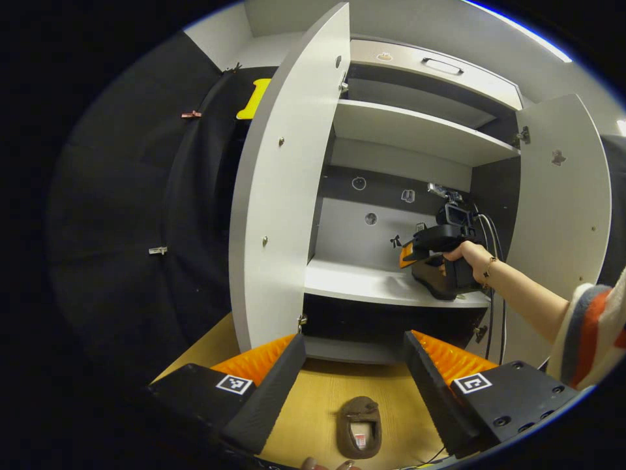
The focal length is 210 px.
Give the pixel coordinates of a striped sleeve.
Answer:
(608,320)

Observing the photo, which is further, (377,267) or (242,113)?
(242,113)

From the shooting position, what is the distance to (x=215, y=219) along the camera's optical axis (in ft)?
3.078

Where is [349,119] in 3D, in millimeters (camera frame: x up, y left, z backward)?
(348, -81, -468)

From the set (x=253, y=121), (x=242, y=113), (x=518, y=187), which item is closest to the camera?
(x=253, y=121)

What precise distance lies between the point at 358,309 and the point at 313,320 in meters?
0.181

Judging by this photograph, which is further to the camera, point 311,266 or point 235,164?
point 235,164

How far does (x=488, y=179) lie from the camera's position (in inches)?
18.44

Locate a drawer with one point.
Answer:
[439, 68]

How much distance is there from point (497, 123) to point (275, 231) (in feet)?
2.463

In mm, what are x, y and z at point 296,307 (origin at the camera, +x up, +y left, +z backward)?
(-157, 36, -379)

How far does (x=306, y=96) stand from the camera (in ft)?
0.654

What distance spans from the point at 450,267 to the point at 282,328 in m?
0.326

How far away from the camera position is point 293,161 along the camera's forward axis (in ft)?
0.751

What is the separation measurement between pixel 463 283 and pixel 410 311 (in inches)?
18.13

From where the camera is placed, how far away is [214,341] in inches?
20.97

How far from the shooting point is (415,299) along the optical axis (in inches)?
15.84

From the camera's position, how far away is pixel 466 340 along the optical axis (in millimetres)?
398

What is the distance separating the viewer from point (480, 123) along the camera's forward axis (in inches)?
18.03
